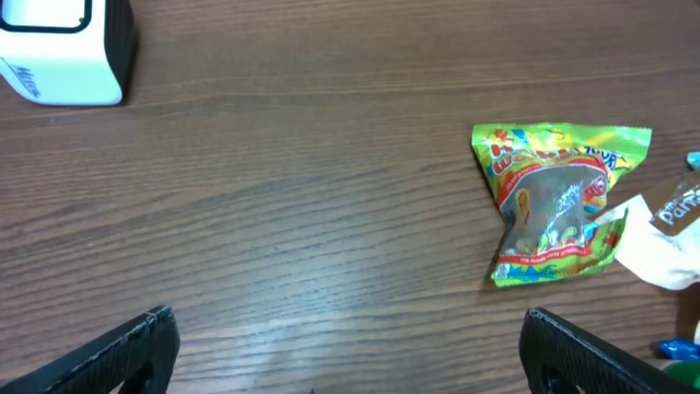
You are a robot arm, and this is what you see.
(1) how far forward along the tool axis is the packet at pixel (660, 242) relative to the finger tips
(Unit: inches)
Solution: About 7.5 in, forward only.
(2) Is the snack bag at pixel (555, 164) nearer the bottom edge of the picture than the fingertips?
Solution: No.
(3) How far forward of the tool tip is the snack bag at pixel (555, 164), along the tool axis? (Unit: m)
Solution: That'd be 0.195 m.
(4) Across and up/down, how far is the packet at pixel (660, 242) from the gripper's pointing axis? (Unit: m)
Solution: The gripper should go 0.270 m right and 0.092 m down.
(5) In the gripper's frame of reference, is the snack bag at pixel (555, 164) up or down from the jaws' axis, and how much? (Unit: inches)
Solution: You'd move 0.9 in down.
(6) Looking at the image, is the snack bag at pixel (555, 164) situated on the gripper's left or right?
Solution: Should be right.
